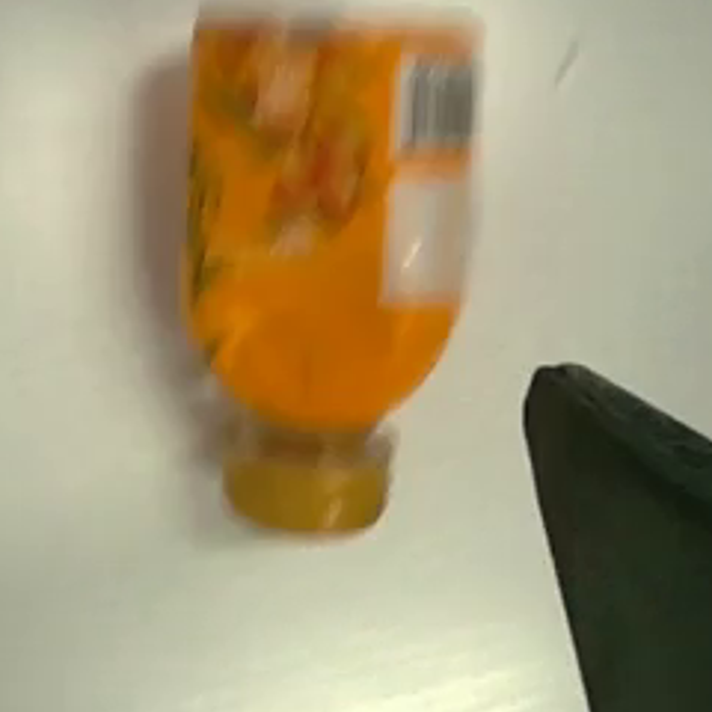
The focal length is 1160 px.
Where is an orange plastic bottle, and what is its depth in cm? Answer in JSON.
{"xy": [330, 123], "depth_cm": 22.3}
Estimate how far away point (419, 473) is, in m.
0.299
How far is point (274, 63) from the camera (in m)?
0.225
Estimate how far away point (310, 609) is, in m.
0.291
